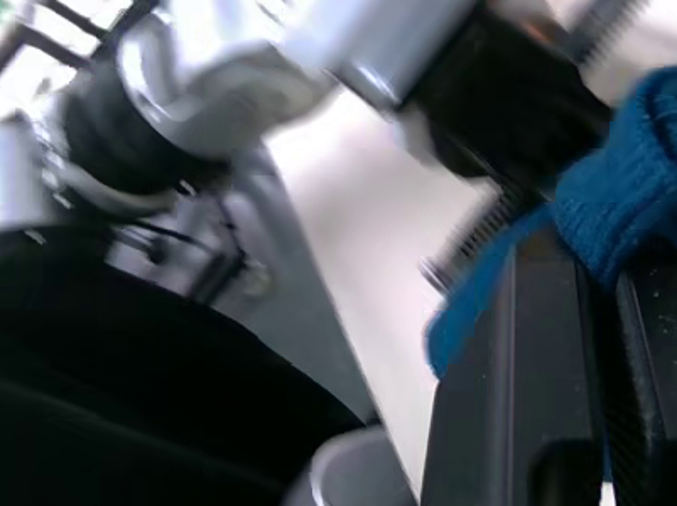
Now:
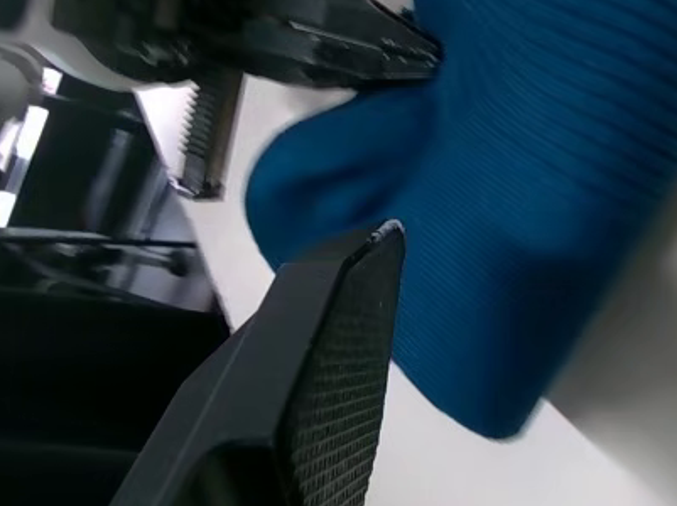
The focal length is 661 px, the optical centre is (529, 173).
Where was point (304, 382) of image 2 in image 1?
on the gripper
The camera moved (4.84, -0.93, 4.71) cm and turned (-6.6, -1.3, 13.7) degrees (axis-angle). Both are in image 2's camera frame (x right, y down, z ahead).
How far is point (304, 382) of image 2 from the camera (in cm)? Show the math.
Same point in image 1: it moves with the camera, so can't triangulate
Depth by eye ≈ 6.2 cm
